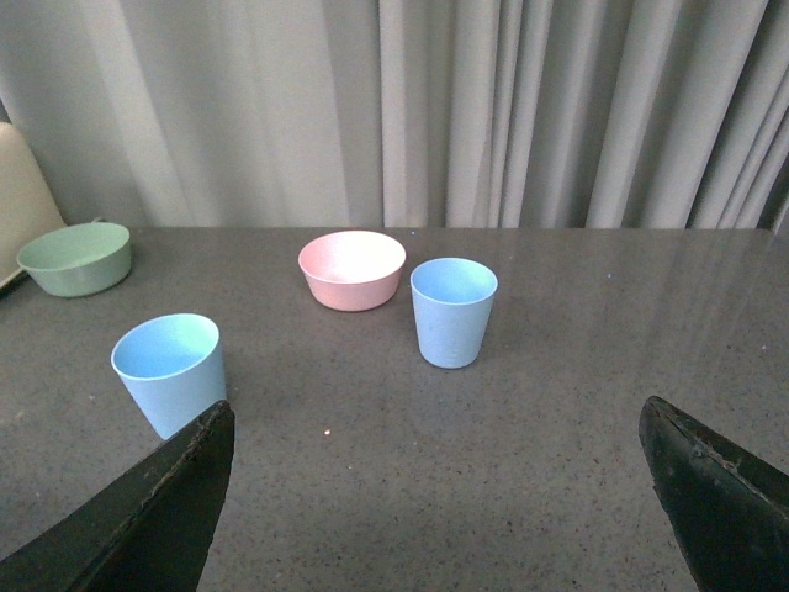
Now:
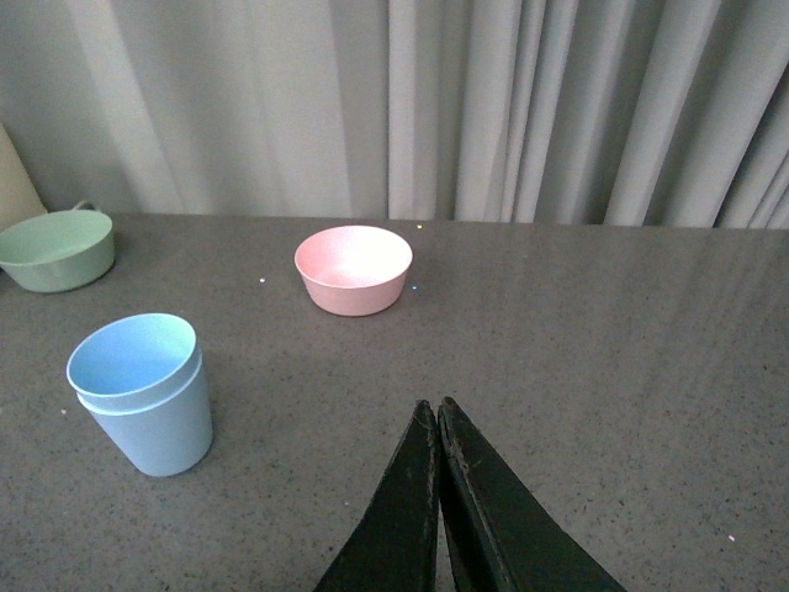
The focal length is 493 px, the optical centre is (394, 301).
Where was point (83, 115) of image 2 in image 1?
[101, 137]
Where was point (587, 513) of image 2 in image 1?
[566, 470]
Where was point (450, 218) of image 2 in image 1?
[441, 225]
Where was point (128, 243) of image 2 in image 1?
[143, 253]
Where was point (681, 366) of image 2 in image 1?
[653, 348]
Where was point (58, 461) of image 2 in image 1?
[89, 438]
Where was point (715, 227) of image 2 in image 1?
[687, 228]
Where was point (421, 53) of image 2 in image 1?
[409, 74]
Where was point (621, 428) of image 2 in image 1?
[598, 400]
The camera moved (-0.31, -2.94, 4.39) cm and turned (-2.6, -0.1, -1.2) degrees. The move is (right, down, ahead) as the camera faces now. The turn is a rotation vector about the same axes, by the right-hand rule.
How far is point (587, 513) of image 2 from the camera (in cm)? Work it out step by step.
In image 1: (566, 470)
Lens distortion: small
Corrected for the turn = (566, 470) rotated by (2.6, 0.1, 1.2) degrees = (561, 449)
Disparity in y = 449 - 513 = -64 px
Pixels from centre = 449 - 301 = 148 px
Depth = (focal length * move down - pixels from centre * move ahead) / disparity = (493 * (-2.94) - 148 * 4.39) / (-64) = (-1449.42 - 649.72) / (-64) = -2099.14 / (-64) = 32.8 cm
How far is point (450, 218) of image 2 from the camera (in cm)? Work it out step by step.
In image 1: (441, 225)
Lens distortion: small
Corrected for the turn = (441, 225) rotated by (2.6, 0.1, 1.2) degrees = (444, 203)
Disparity in y = 203 - 218 = -15 px
Pixels from centre = 203 - 301 = -98 px
Depth = (focal length * move down - pixels from centre * move ahead) / disparity = (493 * (-2.94) - (-98) * 4.39) / (-15) = (-1449.42 - (-430.22)) / (-15) = -1019.2 / (-15) = 67.9 cm
